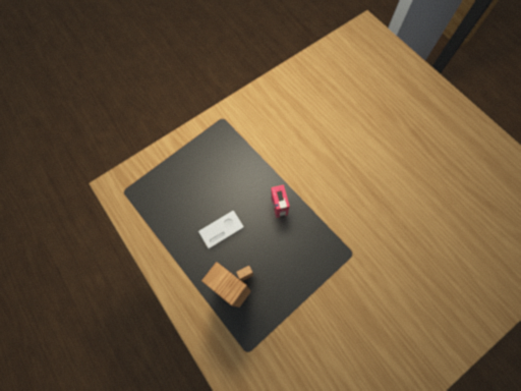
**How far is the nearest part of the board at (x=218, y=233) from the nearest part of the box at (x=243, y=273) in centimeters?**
9 cm

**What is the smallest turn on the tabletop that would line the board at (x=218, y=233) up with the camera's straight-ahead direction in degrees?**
62 deg

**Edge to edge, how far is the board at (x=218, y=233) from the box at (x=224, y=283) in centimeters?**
7 cm

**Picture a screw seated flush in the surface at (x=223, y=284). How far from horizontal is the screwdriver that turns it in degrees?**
90 deg

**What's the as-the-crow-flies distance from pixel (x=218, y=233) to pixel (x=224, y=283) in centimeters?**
21 cm

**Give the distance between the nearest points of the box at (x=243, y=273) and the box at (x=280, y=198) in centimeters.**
14 cm

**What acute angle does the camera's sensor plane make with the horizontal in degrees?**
19 deg

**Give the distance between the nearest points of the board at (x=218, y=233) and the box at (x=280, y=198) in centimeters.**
9 cm

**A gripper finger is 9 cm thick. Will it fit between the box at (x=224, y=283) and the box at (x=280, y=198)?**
yes

